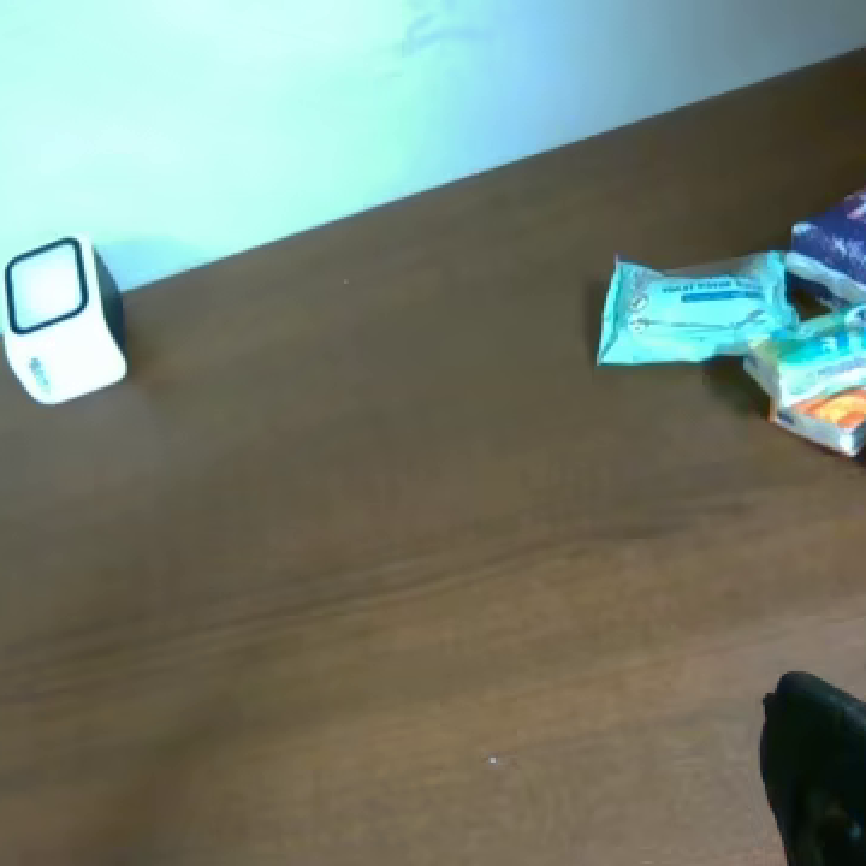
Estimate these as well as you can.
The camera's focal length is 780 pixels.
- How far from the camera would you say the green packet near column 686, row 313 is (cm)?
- 49.9 centimeters.
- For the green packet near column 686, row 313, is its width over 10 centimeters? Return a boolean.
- False
